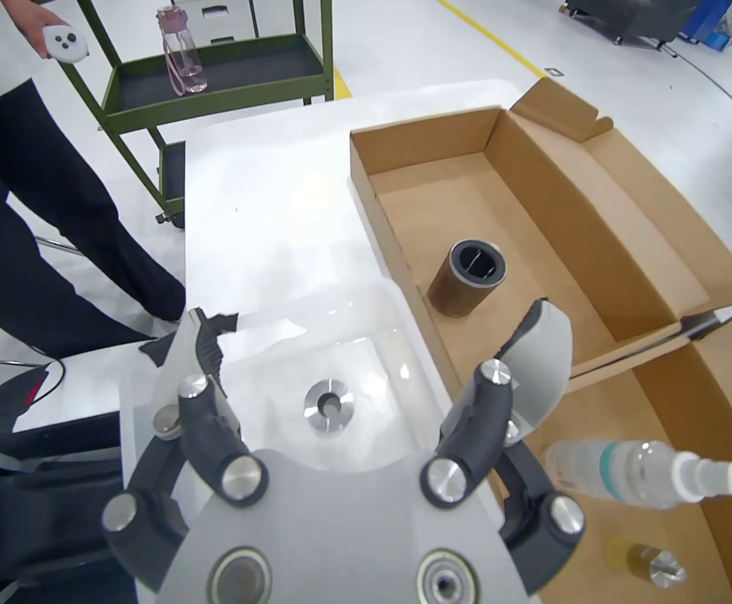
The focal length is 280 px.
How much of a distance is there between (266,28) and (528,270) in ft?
6.584

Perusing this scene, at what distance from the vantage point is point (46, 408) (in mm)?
477

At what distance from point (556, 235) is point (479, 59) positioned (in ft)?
7.784

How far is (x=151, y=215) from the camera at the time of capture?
1.239 metres

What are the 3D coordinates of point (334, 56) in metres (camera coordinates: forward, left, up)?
(1.918, 0.113, 1.726)

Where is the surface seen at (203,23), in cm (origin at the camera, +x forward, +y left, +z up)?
(136.4, 78.3, 145.2)

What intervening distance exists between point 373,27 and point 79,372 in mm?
2994

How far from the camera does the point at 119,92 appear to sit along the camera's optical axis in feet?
2.763

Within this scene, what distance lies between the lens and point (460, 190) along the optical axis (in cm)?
36.2

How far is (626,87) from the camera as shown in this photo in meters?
1.728

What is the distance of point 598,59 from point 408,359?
128.25 inches

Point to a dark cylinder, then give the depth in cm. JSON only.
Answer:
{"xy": [465, 277], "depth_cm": 22.4}

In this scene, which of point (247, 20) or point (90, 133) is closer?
point (247, 20)

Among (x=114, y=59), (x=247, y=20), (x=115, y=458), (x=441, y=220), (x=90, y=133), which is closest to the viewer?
(x=441, y=220)

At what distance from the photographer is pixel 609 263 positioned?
255 mm

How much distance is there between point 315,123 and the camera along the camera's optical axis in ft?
1.447

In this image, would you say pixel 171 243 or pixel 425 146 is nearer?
pixel 425 146

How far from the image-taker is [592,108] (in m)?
0.369
